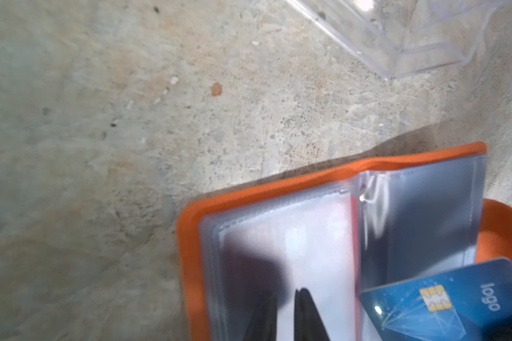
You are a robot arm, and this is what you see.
Prompt: If the red card seen at <328, 237> were knocked directly away from the blue card seen at <445, 307>, would it slide toward the right or left edge of the picture?
Response: left

Prompt: If the red card seen at <328, 237> were moved to the other side of the blue card seen at <445, 307>, which way would it travel in the picture, right or left?
Response: right

